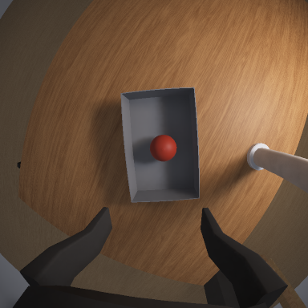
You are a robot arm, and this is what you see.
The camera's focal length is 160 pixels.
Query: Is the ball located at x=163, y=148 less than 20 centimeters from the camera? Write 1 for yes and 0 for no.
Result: 0
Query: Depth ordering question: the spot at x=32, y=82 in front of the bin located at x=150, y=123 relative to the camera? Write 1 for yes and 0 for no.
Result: 0
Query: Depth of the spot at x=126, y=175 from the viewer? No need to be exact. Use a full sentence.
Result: The range from the camera to the spot at x=126, y=175 is 49 centimeters.
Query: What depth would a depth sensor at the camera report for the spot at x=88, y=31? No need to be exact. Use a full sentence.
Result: The distance from the camera to the spot at x=88, y=31 is 42 centimeters.
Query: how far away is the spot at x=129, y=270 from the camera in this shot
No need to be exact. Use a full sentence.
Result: From the lens, the spot at x=129, y=270 is about 166 centimeters away.
